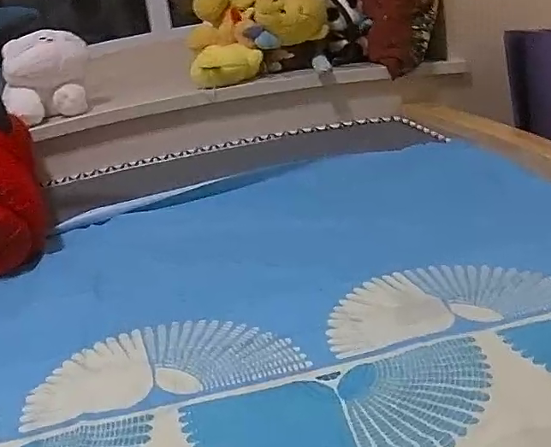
Between point (x=27, y=364) and point (x=409, y=430), which is further from where the shot was taken? -> Point (x=27, y=364).
Which is farther out, point (x=13, y=390) or point (x=155, y=189)? -> Point (x=155, y=189).
Tell me how far into the scene point (x=79, y=55) sits, measured from the camera. Round it. -> 140 centimetres.
How far off is point (x=182, y=367) from whoever took this picture? Round it. -> 58 centimetres.
Report the point-to-point distance between point (x=409, y=430) and point (x=13, y=390). Round it. -> 39 centimetres.
How far away from the viewer does point (x=69, y=355) sit? Round it. -> 63 centimetres.
